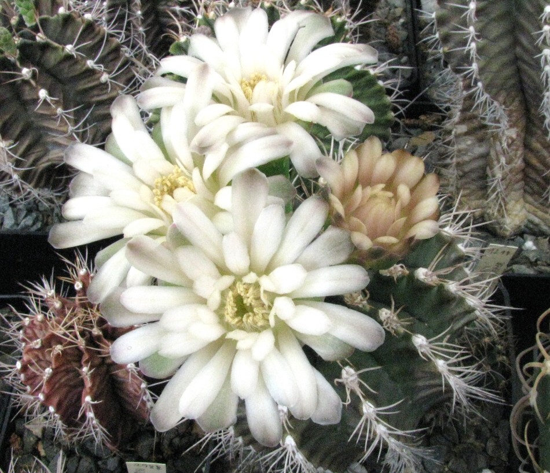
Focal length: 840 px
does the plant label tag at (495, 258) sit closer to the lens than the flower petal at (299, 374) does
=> No
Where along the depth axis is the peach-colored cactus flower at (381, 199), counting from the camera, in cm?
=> Around 18.5 cm
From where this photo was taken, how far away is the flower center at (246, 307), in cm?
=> Around 18.0 cm
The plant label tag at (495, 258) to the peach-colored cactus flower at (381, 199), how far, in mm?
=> Around 84 mm
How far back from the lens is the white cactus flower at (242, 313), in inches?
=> Around 7.1 in
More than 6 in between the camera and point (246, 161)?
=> Yes
